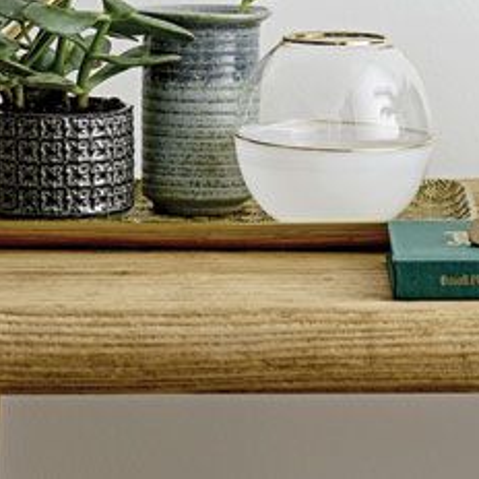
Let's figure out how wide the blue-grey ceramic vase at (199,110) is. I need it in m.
The blue-grey ceramic vase at (199,110) measures 0.060 metres across.

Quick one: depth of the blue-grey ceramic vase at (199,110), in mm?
From the lens, the blue-grey ceramic vase at (199,110) is about 1521 millimetres away.

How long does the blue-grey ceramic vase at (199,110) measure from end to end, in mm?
Along its longest axis, the blue-grey ceramic vase at (199,110) measures 127 millimetres.

